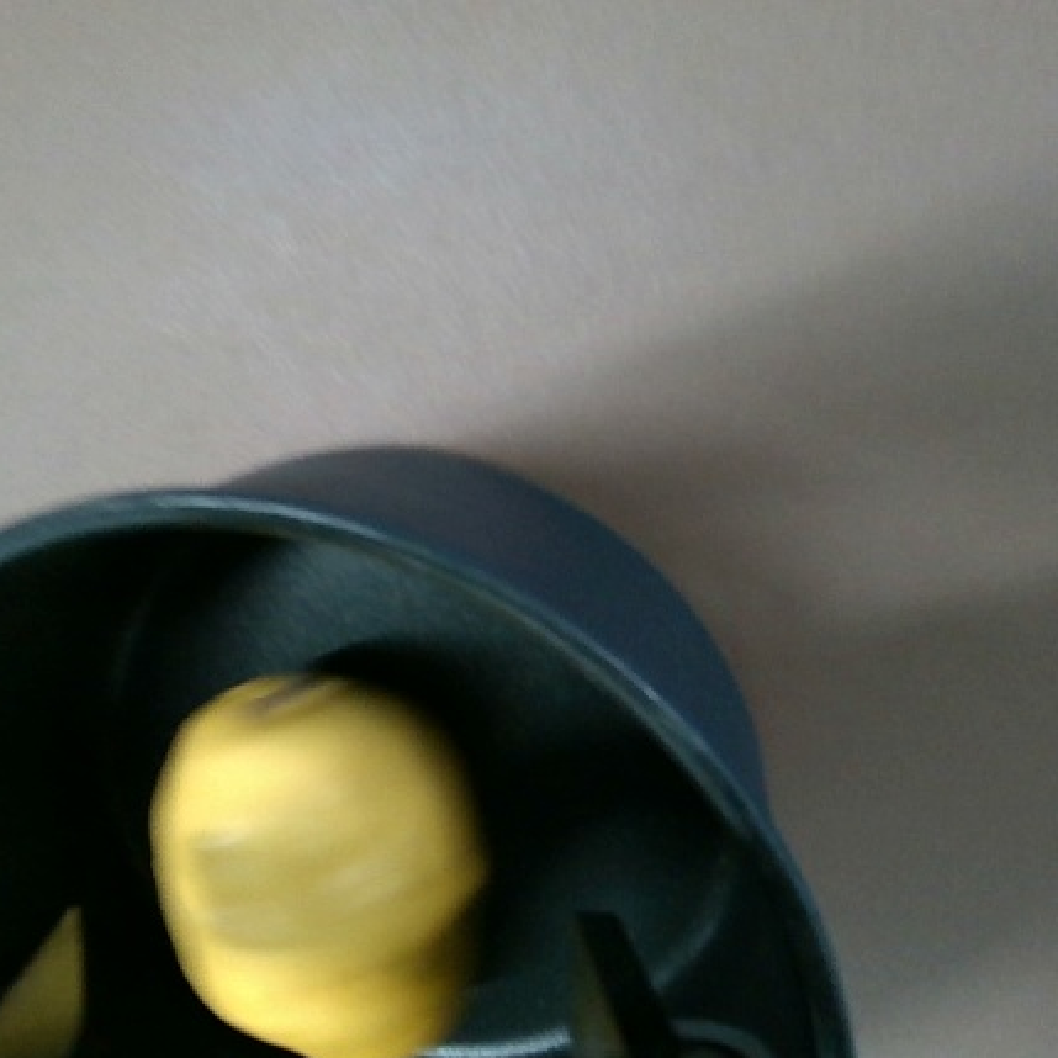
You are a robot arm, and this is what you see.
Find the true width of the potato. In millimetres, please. roughly 61 mm
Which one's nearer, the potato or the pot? The pot.
